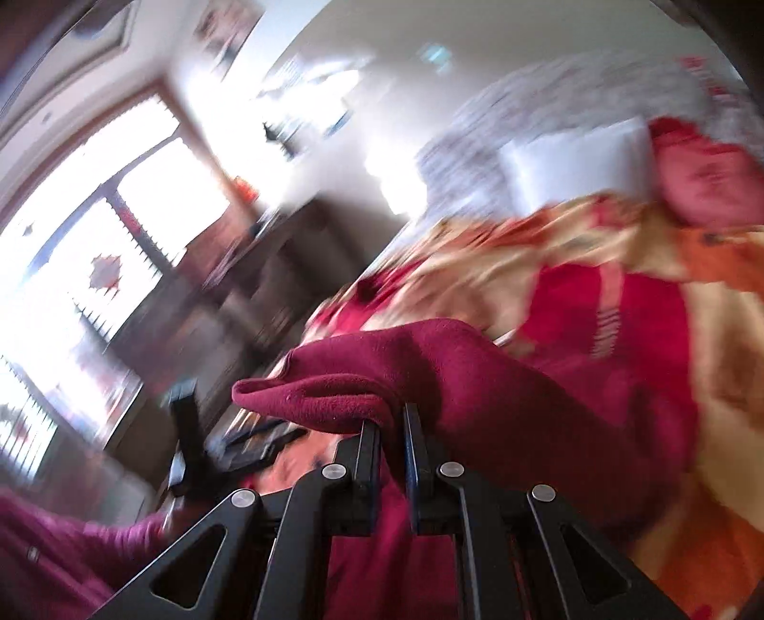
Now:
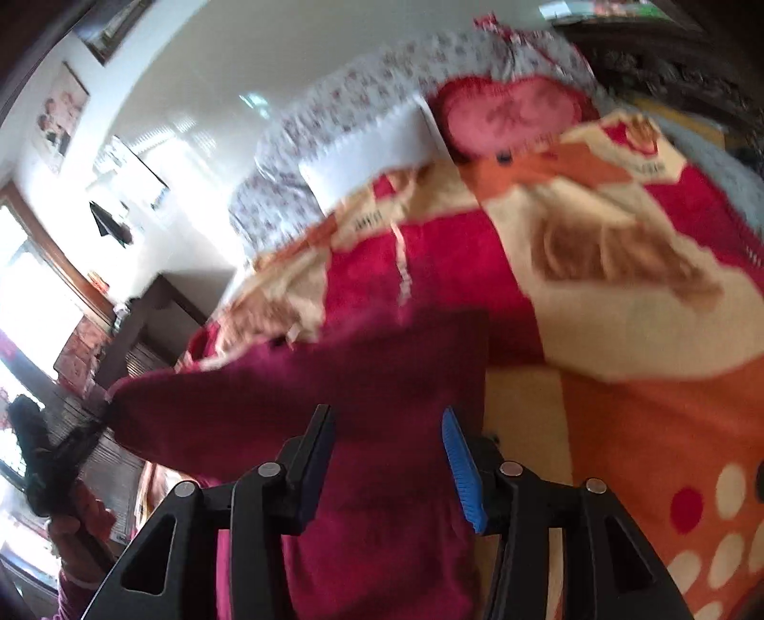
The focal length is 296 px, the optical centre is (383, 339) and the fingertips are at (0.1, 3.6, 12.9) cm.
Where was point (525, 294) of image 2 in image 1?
[693, 397]
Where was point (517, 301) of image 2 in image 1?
[688, 400]
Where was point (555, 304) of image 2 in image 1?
[715, 419]
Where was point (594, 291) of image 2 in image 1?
[742, 424]
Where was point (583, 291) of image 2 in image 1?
[737, 417]
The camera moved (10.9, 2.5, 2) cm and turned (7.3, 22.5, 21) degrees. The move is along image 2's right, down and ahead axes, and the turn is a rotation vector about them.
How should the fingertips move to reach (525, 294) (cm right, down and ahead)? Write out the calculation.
Same point in image 1: (693, 397)
Lens distortion: too large to triangulate
Estimated depth ~ 22.1 cm
Right of the camera ~ 11.6 cm
Down from the camera ~ -3.6 cm
From the fingertips = (right, down, depth) - fingertips = (11.6, -3.6, 22.1) - (0.1, 3.6, 12.9) = (11.5, -7.2, 9.2) cm
Between the fingers? no
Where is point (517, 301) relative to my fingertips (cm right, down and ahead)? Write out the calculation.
Same point in image 1: (688, 400)
Lens distortion: too large to triangulate
Estimated depth ~ 21.9 cm
Right of the camera ~ 10.7 cm
Down from the camera ~ -3.0 cm
From the fingertips = (right, down, depth) - fingertips = (10.7, -3.0, 21.9) - (0.1, 3.6, 12.9) = (10.6, -6.6, 9.0) cm
Between the fingers? no
